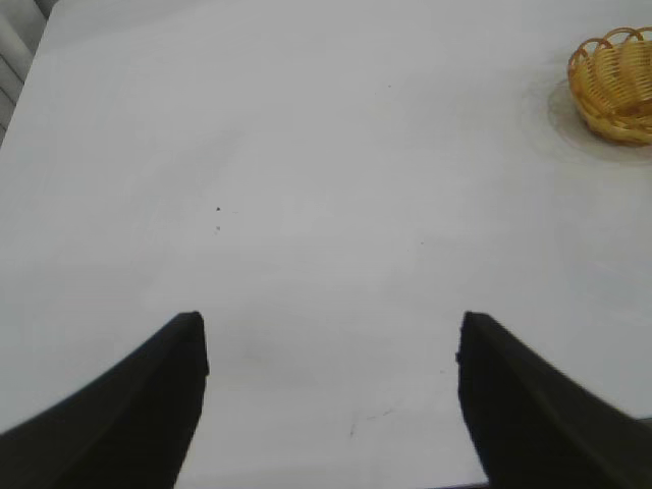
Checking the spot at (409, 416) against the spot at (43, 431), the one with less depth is the spot at (43, 431).
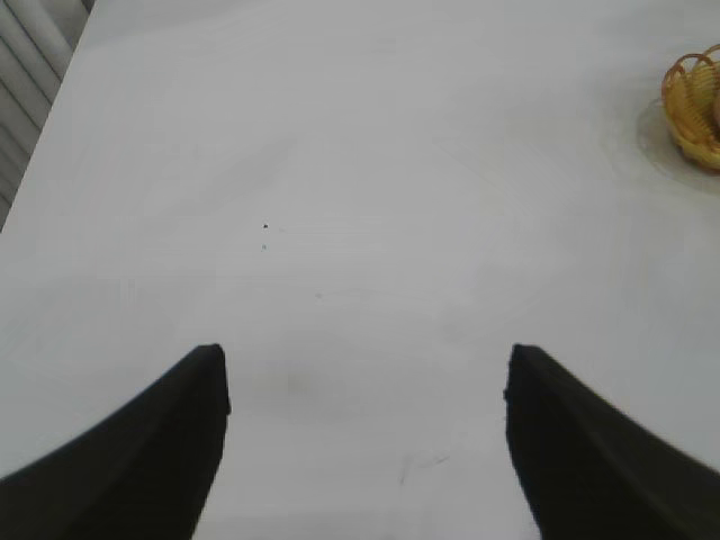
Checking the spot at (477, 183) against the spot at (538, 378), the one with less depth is the spot at (538, 378).
